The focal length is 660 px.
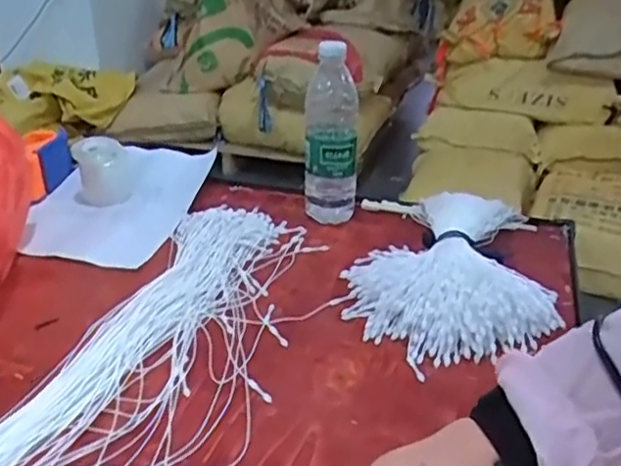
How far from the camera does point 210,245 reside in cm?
75.6

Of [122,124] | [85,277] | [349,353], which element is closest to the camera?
[349,353]

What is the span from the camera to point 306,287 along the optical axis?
697mm

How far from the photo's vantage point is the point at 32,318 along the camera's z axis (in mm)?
650

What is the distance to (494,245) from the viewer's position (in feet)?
2.526

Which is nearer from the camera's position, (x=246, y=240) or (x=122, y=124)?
(x=246, y=240)

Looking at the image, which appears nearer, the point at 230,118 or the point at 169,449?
the point at 169,449

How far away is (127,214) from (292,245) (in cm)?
23.0

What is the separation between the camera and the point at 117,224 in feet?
2.732

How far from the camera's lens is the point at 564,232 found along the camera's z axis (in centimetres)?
78.3

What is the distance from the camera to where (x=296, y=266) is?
736mm

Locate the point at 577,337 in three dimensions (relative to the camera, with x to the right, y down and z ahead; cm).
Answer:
(14.9, 5.8, 36.9)

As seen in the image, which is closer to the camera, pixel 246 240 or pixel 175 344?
pixel 175 344

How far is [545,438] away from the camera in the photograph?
333 millimetres

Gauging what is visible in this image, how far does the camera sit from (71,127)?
2.769 metres

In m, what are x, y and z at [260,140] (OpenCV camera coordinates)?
(-0.215, -0.395, 2.819)

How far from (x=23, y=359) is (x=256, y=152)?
7.638 ft

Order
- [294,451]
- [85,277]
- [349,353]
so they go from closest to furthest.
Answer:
[294,451] → [349,353] → [85,277]

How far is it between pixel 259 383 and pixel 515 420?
0.859 ft

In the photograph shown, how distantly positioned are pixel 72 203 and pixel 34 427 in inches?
17.50

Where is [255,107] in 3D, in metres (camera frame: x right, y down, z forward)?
(-0.222, -0.505, 2.652)

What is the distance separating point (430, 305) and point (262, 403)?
0.176 m

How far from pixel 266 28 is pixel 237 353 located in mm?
2449
